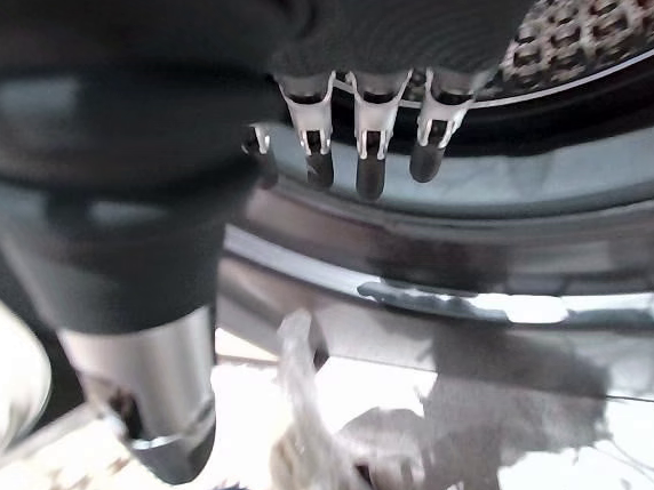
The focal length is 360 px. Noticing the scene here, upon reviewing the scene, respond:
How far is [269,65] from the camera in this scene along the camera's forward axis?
0.06 meters

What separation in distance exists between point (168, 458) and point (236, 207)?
6.2cm

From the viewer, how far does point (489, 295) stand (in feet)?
0.79

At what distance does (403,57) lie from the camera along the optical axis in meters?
0.07

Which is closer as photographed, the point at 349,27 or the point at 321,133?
the point at 349,27

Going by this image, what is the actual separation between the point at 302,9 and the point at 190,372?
0.07m

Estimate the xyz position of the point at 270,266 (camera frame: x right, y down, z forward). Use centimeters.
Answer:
(-4.6, 1.8, 29.1)

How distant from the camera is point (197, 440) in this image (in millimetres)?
84

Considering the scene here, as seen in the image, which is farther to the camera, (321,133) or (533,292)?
(533,292)

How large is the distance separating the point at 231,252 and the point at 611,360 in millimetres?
283

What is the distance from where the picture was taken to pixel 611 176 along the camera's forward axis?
0.601 ft

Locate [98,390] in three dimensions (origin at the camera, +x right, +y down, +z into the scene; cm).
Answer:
(-4.6, 2.9, 7.1)

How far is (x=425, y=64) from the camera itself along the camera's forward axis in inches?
2.82

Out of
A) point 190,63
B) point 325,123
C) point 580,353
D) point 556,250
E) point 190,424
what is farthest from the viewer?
point 580,353

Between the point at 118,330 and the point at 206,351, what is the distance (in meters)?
0.02

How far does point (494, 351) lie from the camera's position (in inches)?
10.95

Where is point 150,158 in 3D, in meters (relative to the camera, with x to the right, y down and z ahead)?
(-0.025, -0.012, 0.053)

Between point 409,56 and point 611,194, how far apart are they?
168mm

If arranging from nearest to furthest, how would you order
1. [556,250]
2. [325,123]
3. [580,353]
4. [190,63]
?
1. [190,63]
2. [325,123]
3. [556,250]
4. [580,353]

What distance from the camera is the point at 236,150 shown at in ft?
0.20

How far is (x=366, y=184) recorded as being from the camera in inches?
6.58

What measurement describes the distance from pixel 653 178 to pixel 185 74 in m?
0.21

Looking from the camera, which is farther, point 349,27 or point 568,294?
point 568,294
